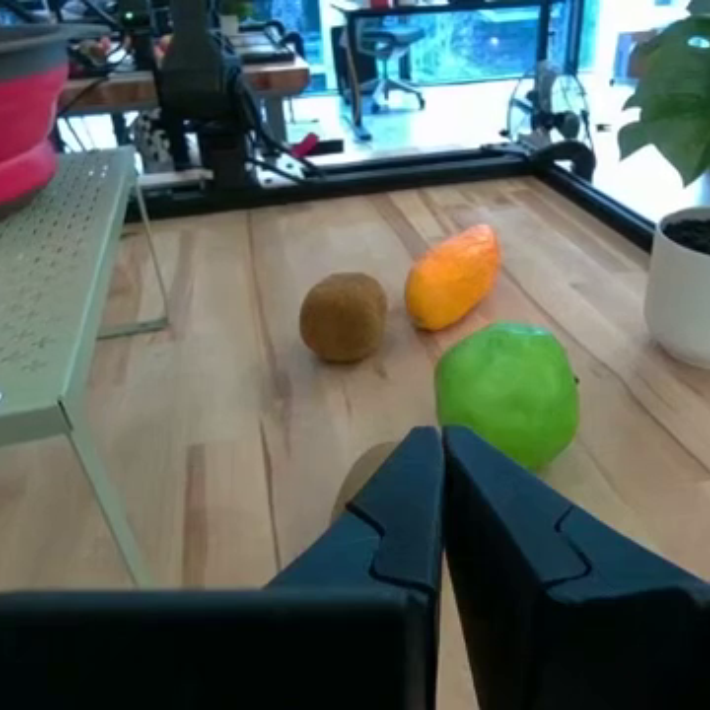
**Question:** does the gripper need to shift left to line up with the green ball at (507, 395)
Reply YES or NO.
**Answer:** NO

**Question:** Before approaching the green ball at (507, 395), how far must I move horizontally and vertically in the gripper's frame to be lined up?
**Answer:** Right: 46 mm and down: 73 mm.

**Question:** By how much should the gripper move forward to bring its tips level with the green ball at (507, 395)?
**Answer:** Approx. 186 mm.

